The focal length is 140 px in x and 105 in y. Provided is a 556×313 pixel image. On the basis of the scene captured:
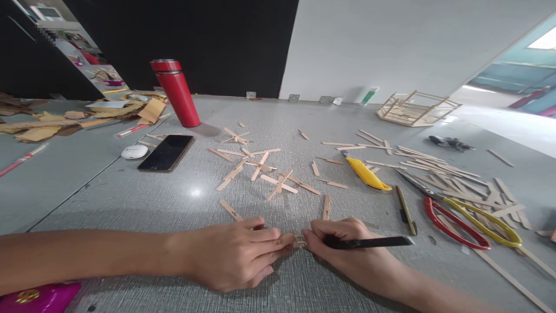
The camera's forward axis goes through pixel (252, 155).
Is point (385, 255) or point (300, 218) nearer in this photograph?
point (385, 255)

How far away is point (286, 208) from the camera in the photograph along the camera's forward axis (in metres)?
0.264

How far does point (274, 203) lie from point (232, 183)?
0.333 ft

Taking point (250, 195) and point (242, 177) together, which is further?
point (242, 177)

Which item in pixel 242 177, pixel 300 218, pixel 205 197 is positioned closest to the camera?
pixel 300 218

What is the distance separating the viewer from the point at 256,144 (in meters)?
0.419

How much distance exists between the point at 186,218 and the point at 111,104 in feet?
2.262

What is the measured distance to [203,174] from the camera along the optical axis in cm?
32.2

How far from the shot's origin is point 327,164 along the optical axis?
1.177 ft

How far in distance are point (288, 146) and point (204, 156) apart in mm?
238

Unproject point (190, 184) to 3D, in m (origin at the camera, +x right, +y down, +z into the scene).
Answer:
(-0.132, 0.083, 0.300)

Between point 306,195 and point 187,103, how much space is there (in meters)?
0.455

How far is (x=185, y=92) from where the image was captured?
395 mm

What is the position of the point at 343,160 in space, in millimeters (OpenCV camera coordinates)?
(239, 17, 373)

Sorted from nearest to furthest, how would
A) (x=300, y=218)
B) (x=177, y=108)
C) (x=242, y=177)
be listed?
(x=300, y=218), (x=242, y=177), (x=177, y=108)

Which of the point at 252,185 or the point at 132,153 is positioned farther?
the point at 132,153

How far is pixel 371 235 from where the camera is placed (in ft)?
0.554

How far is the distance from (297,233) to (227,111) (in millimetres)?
584

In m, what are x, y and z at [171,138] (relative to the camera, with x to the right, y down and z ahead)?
(-0.235, -0.065, 0.404)

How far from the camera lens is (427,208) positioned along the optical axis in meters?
0.270

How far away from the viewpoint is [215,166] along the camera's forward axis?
13.48 inches

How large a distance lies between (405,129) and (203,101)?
83.8cm

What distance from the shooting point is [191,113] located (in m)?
0.451
